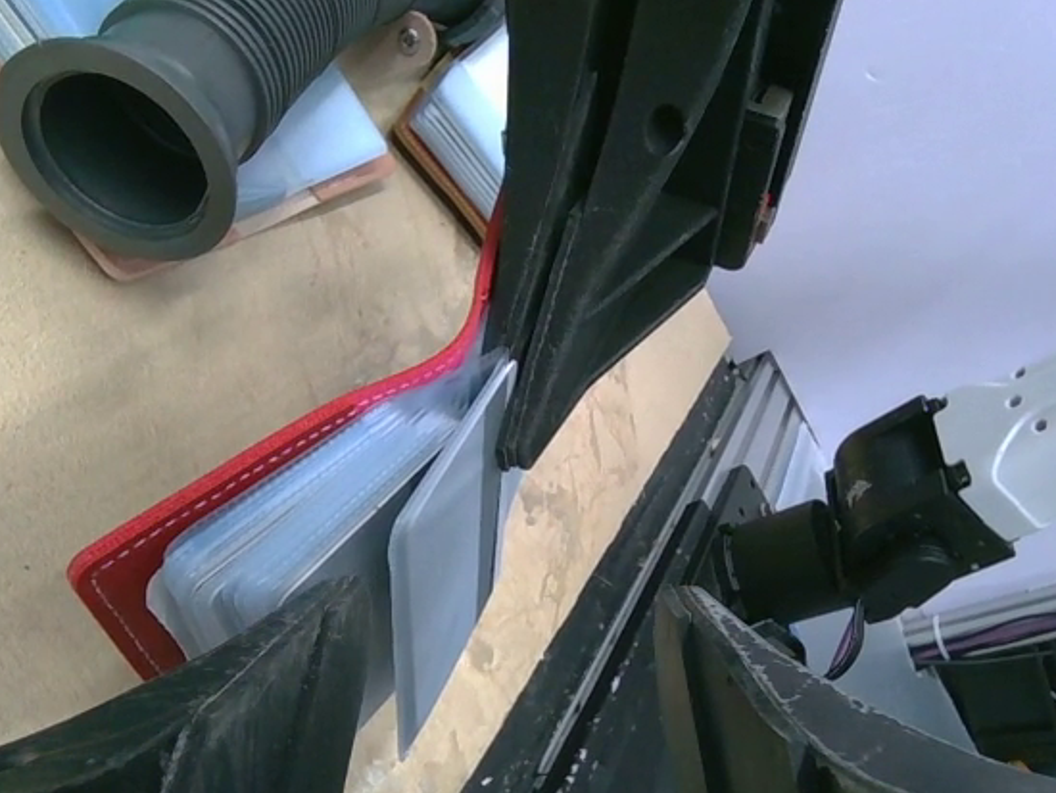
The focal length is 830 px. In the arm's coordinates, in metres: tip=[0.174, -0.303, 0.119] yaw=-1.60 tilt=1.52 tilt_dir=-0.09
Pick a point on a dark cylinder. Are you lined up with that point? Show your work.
Dark cylinder: pixel (204, 70)
Going straight down, the gripper lands at: (430, 633)
Error right in the picture ≈ -0.075 m
Error up in the picture ≈ 0.125 m
Picture right, in the arm's axes = (cos(yaw), sin(yaw)) = (cos(-1.60), sin(-1.60)) = (-0.029, -1.000)
Picture up, in the arm's axes = (-sin(yaw), cos(yaw)) = (1.000, -0.029)
Move = error right · picture right + error up · picture up = -0.075 · (-0.029, -1.000) + 0.125 · (1.000, -0.029) = (0.127, 0.071) m
New position = tip + move = (0.174, -0.303) + (0.127, 0.071) = (0.301, -0.232) m
Length of the move = √(0.127² + 0.071²) = 0.145 m
Lined up (within 0.02 m)? 0.145 ≥ 0.02, so no
